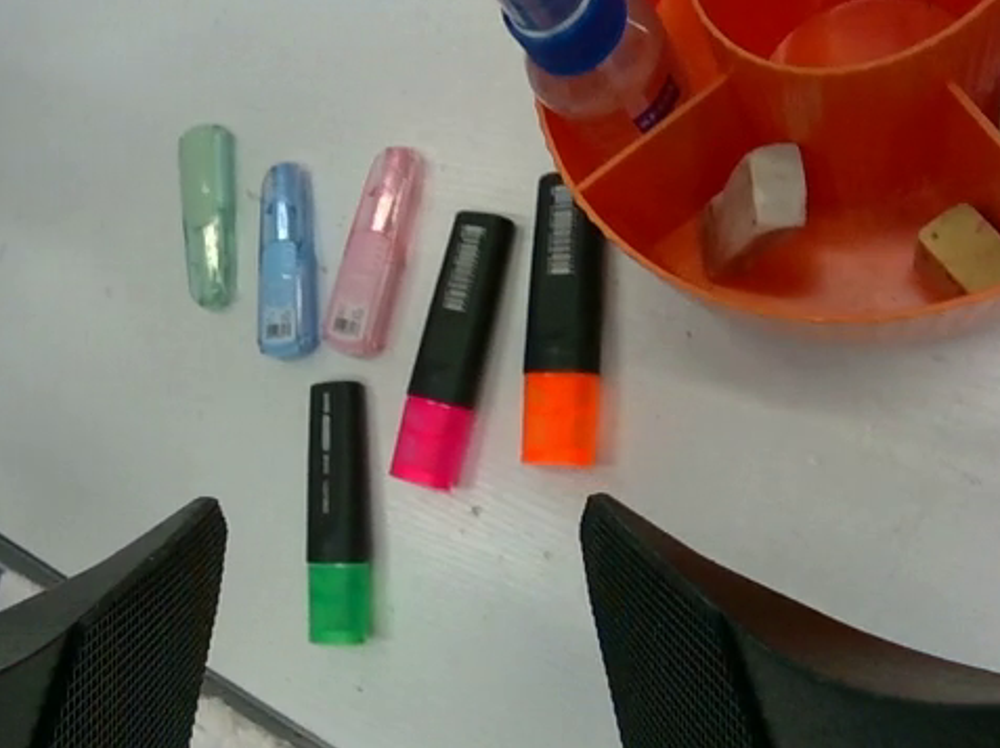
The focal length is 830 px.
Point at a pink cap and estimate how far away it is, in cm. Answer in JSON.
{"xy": [435, 443], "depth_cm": 30.8}
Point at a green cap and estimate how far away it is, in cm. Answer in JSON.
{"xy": [340, 604], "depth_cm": 32.4}
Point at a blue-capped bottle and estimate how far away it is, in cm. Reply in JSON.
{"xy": [562, 5], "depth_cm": 15.9}
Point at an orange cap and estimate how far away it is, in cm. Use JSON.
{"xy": [562, 420], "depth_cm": 28.4}
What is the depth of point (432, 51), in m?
0.336
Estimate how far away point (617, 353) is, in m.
0.290
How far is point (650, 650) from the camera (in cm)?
11.0
